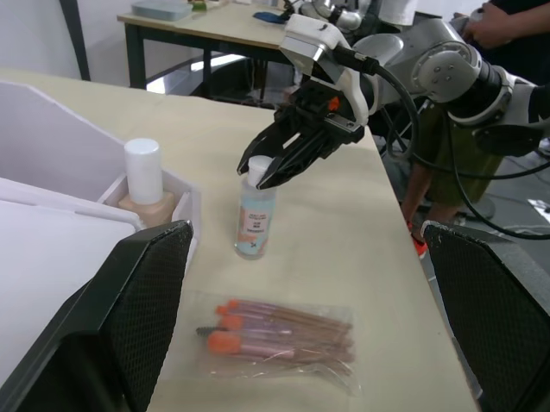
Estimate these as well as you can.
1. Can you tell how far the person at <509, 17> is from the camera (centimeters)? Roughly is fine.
86 centimeters
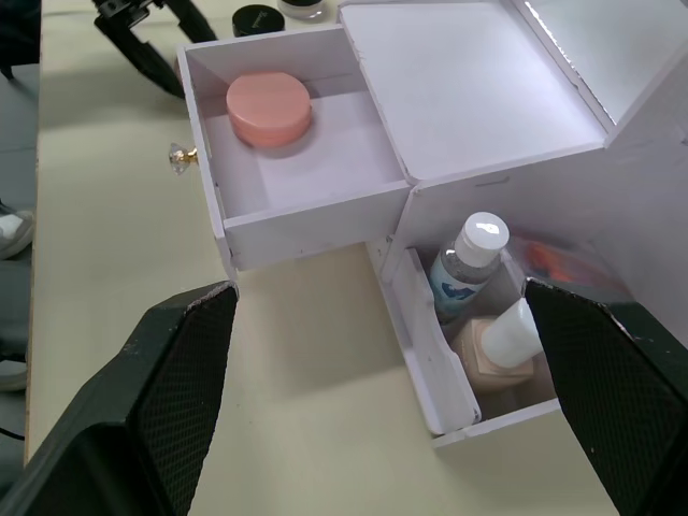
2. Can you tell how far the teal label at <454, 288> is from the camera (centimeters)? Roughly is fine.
24 centimeters
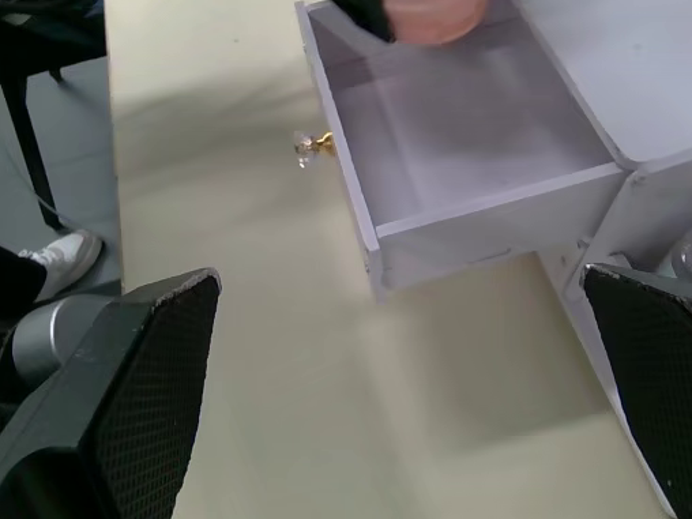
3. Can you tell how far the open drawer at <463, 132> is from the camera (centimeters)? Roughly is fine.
25 centimeters
